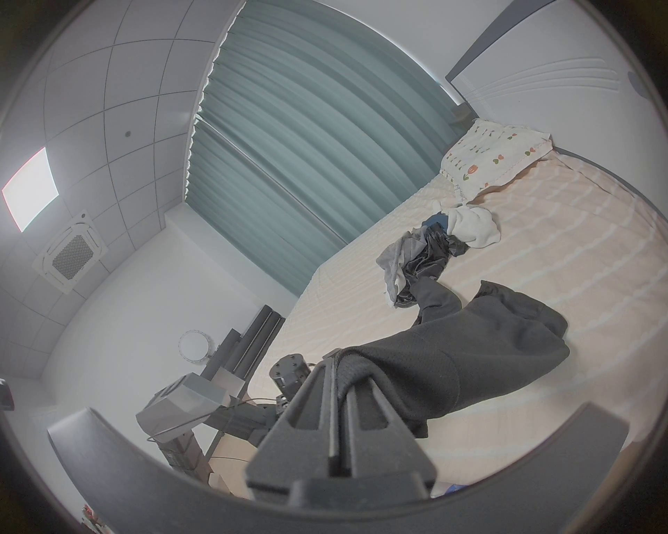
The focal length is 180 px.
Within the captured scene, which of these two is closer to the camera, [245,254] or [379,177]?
[379,177]

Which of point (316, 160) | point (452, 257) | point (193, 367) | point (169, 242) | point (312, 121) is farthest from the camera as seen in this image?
point (169, 242)

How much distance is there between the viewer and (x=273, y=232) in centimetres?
240.5

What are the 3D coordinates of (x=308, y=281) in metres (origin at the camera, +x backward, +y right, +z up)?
(-2.859, -0.398, -0.226)

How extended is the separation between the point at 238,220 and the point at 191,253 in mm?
1225

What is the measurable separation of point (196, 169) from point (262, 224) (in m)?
1.39

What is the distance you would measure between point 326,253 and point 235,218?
1.51 meters

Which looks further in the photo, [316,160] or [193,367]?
[193,367]

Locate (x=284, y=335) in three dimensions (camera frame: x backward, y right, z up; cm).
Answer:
(-133.1, -38.2, -53.3)

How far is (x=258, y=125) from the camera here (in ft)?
4.85

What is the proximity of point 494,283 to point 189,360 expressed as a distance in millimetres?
3392

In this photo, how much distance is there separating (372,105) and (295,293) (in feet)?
9.58

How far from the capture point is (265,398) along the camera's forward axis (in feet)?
2.72

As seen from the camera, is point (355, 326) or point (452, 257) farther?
point (355, 326)

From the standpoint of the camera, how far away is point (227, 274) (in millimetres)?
2718

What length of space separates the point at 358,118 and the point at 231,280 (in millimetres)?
2871

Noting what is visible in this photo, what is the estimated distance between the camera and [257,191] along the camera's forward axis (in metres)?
2.04

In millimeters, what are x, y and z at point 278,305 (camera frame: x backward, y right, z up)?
(-3029, -954, -656)

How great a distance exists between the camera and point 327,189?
1771mm

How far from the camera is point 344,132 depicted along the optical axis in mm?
1352

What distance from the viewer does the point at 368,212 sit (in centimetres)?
179.7

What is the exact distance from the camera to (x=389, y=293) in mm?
614

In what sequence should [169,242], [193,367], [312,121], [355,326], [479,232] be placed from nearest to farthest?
[479,232] < [355,326] < [312,121] < [193,367] < [169,242]
